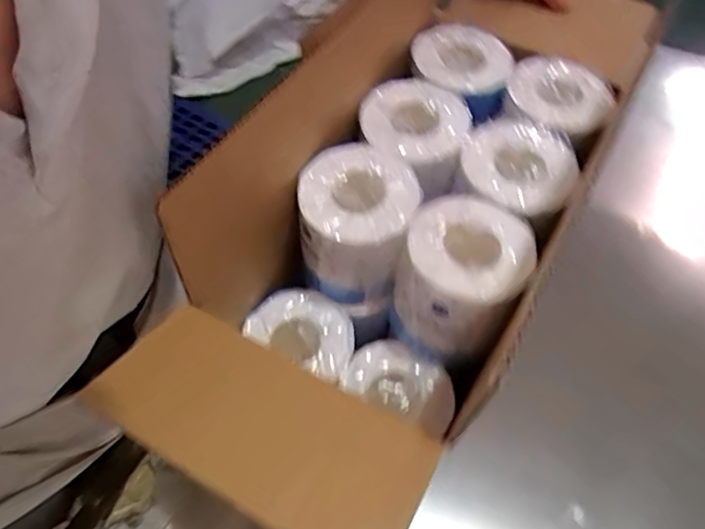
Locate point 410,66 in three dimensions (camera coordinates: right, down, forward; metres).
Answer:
(0.055, -0.187, 0.537)

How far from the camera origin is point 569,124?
50.4 centimetres

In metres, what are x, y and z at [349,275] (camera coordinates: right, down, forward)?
(-0.002, 0.009, 0.474)

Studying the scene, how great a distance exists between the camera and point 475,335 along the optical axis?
1.389 feet

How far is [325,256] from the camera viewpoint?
1.488ft

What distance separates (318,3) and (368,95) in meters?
1.63

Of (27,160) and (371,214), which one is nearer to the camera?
(27,160)

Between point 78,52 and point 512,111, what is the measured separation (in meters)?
0.38

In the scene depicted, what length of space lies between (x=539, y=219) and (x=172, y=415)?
309mm

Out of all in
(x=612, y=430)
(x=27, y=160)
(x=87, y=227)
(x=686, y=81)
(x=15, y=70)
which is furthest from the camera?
(x=686, y=81)

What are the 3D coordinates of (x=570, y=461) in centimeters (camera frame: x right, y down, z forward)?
(30.1, 27.3, 78.6)

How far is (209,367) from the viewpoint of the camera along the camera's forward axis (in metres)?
0.36

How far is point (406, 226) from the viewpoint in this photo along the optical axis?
43.3 centimetres

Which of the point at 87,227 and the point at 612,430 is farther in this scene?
the point at 612,430

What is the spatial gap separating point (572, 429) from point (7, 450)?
0.69 m

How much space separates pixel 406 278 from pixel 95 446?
0.29 metres

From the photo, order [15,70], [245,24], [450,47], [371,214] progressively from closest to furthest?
1. [15,70]
2. [371,214]
3. [450,47]
4. [245,24]

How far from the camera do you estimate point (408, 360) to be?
0.48 meters

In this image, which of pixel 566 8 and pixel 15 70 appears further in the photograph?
pixel 566 8

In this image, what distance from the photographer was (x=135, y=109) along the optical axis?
12.61 inches

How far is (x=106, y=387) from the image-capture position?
32.8cm

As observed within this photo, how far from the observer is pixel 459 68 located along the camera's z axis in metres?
0.54

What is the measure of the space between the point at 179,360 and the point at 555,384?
0.64 meters
